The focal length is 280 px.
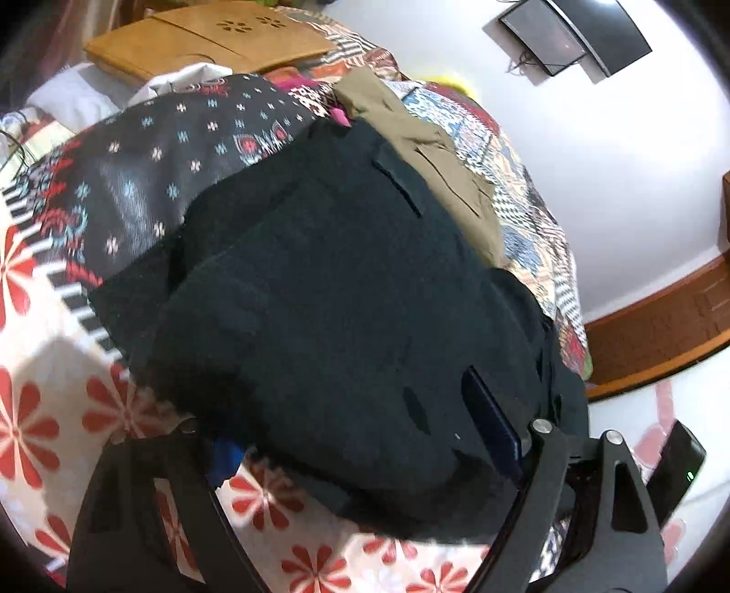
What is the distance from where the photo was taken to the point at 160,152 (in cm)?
8.9

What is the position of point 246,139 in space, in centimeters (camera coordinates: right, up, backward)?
(-6.5, 8.4, -12.6)

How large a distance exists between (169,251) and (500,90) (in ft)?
5.32

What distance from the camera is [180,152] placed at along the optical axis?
9.8cm

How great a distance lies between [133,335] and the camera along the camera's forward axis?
7.2 centimetres

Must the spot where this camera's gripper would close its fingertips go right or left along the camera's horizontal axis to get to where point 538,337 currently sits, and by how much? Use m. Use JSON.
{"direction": "right", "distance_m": 0.168}

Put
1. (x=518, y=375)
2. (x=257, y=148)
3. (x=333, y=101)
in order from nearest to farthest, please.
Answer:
(x=257, y=148) < (x=518, y=375) < (x=333, y=101)

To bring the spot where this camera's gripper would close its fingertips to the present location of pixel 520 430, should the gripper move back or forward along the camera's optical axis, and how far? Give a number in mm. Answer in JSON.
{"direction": "back", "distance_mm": 64}

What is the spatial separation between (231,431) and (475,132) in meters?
0.70

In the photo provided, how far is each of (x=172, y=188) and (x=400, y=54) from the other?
156.6 centimetres

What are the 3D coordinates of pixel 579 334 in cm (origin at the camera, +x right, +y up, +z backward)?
(47.0, -8.7, -48.7)

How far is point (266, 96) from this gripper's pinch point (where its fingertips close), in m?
0.19

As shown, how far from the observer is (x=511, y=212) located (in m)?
0.54

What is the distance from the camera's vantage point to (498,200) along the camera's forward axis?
1.752ft

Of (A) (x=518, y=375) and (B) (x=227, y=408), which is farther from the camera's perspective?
(A) (x=518, y=375)

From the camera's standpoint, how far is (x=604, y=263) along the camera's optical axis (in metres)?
1.55

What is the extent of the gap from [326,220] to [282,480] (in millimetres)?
119

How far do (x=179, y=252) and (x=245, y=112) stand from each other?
0.318 ft

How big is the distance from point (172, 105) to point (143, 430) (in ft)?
0.51

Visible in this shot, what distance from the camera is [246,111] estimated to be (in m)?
0.13

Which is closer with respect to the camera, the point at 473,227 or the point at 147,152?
the point at 147,152

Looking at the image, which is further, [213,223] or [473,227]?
[473,227]

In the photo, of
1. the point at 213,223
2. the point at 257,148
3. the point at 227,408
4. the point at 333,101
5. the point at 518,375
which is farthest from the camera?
the point at 333,101

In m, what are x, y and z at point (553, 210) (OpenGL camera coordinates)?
(1.206, 0.543, -1.463)

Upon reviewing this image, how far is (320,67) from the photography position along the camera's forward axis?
563mm

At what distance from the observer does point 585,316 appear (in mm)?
1969

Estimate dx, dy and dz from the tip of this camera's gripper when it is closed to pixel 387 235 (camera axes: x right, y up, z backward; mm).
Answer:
(11, 66, -14)
